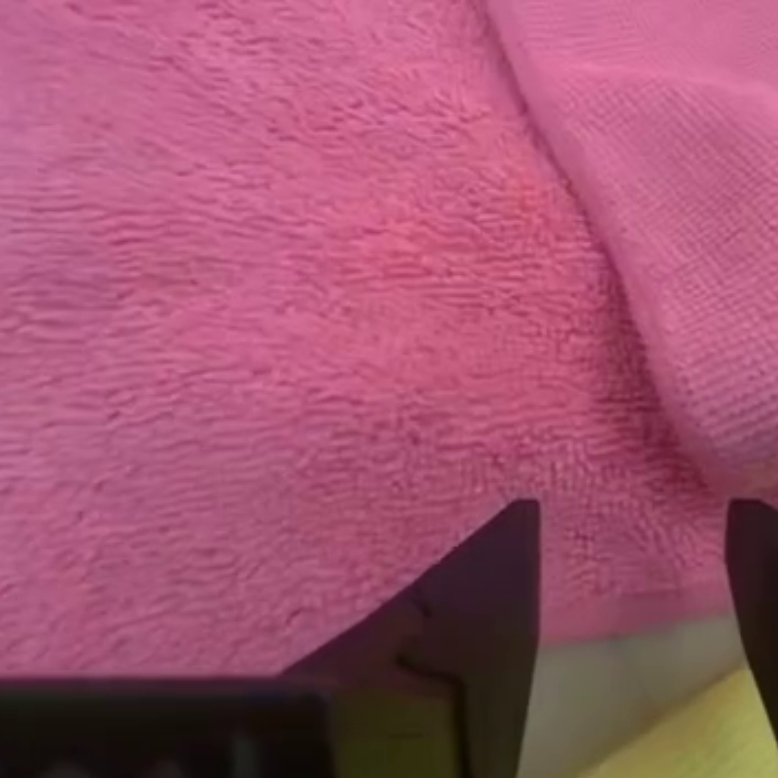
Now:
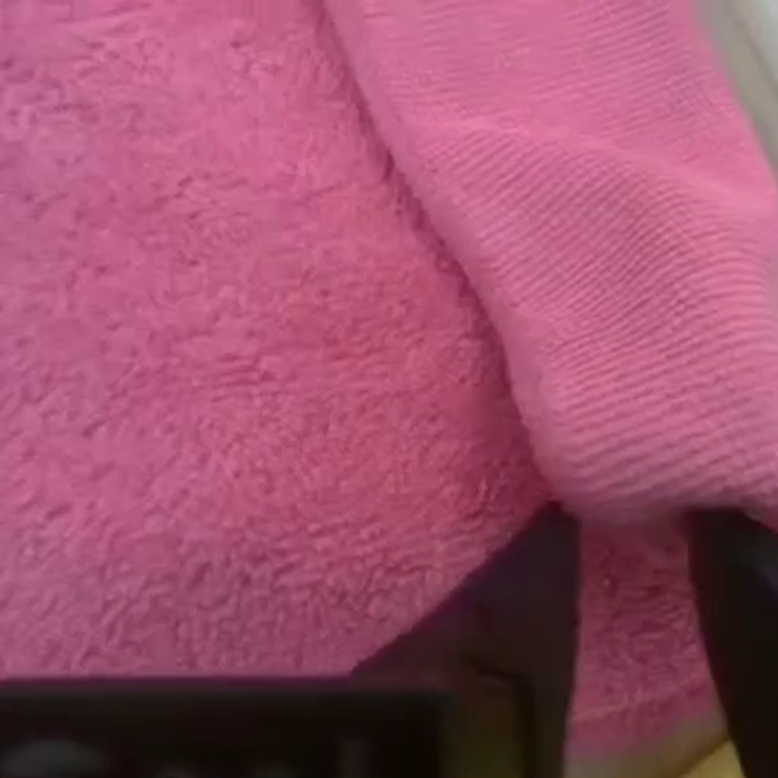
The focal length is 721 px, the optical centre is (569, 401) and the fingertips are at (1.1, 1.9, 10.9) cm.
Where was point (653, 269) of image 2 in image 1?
[749, 199]
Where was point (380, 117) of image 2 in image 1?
[514, 60]
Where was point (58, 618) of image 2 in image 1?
[260, 460]
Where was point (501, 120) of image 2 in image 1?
[617, 63]
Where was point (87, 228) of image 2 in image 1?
[277, 140]
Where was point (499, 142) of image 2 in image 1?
[615, 83]
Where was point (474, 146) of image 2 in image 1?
[595, 87]
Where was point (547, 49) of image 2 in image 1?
out of view
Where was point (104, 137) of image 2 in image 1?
[290, 66]
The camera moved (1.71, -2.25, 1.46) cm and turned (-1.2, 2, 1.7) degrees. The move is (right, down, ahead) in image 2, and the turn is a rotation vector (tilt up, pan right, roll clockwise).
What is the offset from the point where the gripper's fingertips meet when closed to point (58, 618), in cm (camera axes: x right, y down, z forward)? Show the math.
Match in image 1: (260, 460)
Lens distortion: small
Corrected for the turn = (260, 460) rotated by (1.2, -2, -1.7) degrees = (232, 455)
Parallax in x = 232 − 58 = 174 px
Pixels from centre = 232 − 569 = -337 px
Depth = (focal length × move right − pixels from centre × move ahead) / parallax = (721 × 1.71 − (-337) × 1.46) / 174 = (1232.91 − (-492.02)) / 174 = 1724.93 / 174 = 9.9 cm
Right of the camera = (x − centre x) × depth / focal length = (58 − 569) × 9.9 / 721 = -7.0 cm
Down from the camera = (y − centre y) × depth / focal length = (618 − 401) × 9.9 / 721 = 3.0 cm
From the fingertips = (right, down, depth) − fingertips = (-7.0, 3.0, 9.9) − (1.1, 1.9, 10.9) = (-8.1, 1.1, -1.0) cm
Between the fingers? no
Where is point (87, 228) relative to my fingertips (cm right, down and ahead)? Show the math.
Match in image 1: (277, 140)
Lens distortion: small
Corrected for the turn = (277, 140) rotated by (1.2, -2, -1.7) degrees = (237, 128)
Parallax in x = 237 − 87 = 150 px
Pixels from centre = 237 − 569 = -332 px
Depth = (focal length × move right − pixels from centre × move ahead) / parallax = (721 × 1.71 − (-332) × 1.46) / 150 = (1232.91 − (-484.72)) / 150 = 1717.63 / 150 = 11.5 cm
Right of the camera = (x − centre x) × depth / focal length = (87 − 569) × 11.5 / 721 = -7.7 cm
Down from the camera = (y − centre y) × depth / focal length = (228 − 401) × 11.5 / 721 = -2.8 cm
From the fingertips = (right, down, depth) − fingertips = (-7.7, -2.8, 11.5) − (1.1, 1.9, 10.9) = (-8.8, -4.7, 0.6) cm
Between the fingers? no
